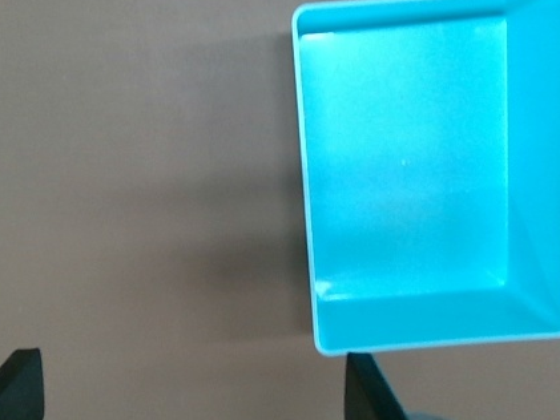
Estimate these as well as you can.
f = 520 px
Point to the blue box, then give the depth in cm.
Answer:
(539, 152), 52 cm
